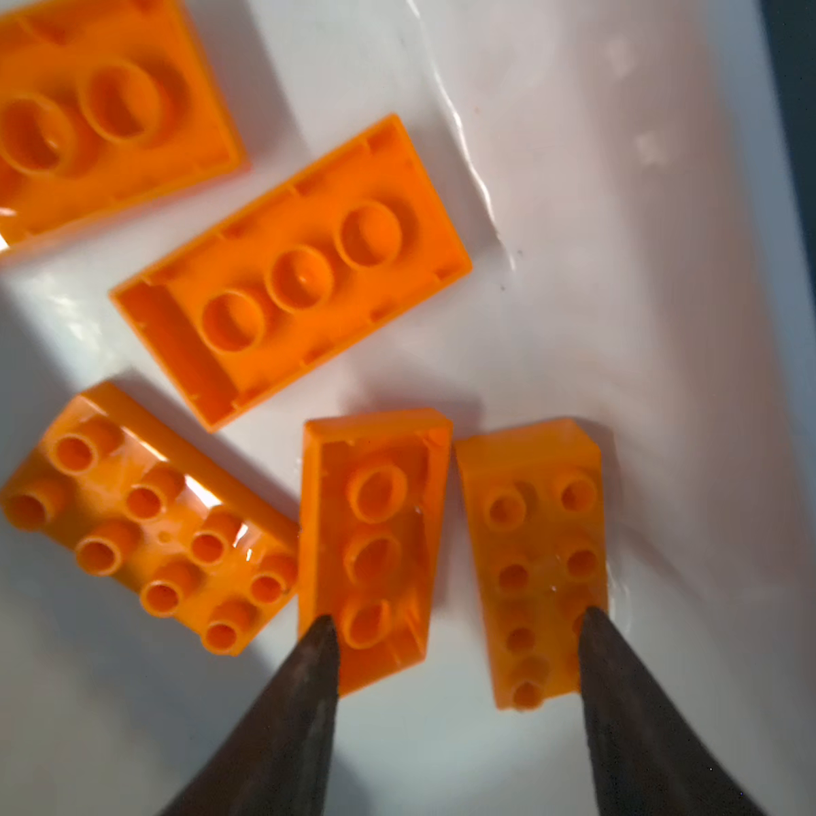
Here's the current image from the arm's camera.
If a scanner read the photo column by column starting from the left, which would it reach first: the orange lego at (339,250) or the orange brick at (158,522)?
=> the orange brick
In the camera image, is it false that the orange brick at (158,522) isn't on the orange lego at (339,250)'s right?
=> no
